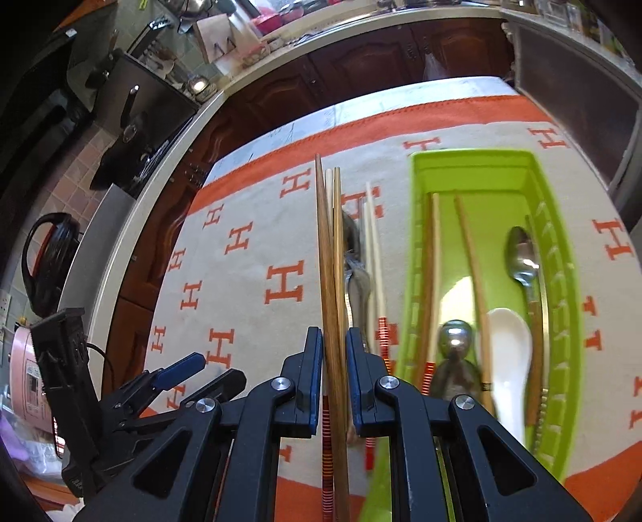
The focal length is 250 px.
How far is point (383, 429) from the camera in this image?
6.7cm

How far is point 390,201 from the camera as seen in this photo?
0.235 m

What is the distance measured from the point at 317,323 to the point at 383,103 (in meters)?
0.367

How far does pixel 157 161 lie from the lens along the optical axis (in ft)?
1.784

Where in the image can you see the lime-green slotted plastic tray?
(562, 321)

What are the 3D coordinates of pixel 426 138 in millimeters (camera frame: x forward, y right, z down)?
(252, 116, -168)

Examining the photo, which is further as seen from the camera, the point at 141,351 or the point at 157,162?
the point at 157,162

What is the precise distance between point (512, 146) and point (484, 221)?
0.407ft

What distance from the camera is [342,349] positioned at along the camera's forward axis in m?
0.116

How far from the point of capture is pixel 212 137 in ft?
2.191

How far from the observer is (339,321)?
124mm

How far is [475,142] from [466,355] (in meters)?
0.234

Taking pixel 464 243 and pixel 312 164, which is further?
pixel 312 164

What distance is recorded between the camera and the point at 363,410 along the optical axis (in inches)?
2.81

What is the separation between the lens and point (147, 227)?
453 millimetres

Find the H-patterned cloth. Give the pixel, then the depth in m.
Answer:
(249, 289), 0.269 m

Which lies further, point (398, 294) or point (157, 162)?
point (157, 162)

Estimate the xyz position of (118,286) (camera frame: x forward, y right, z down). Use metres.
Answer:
(0.373, -0.443, 0.020)

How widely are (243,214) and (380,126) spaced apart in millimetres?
236
